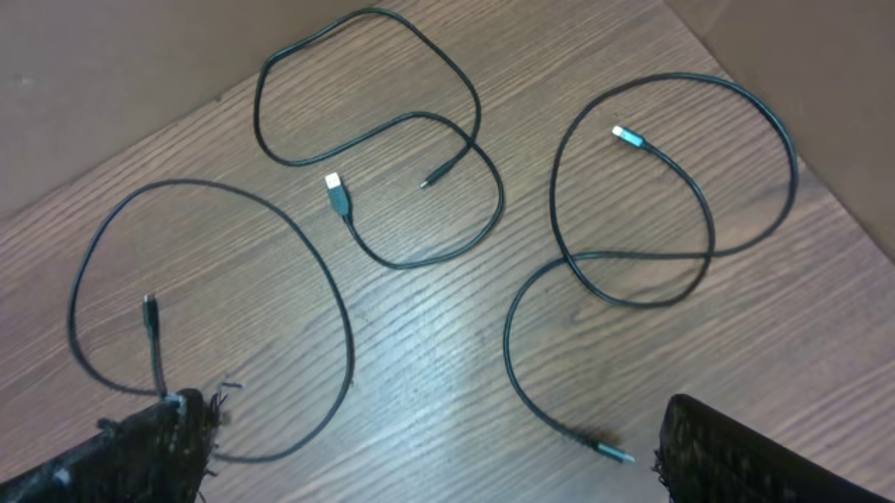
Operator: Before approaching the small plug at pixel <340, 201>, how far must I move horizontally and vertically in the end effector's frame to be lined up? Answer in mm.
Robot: 99 left / 64 down
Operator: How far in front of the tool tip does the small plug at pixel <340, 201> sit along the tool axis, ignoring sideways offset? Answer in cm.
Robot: 33.2
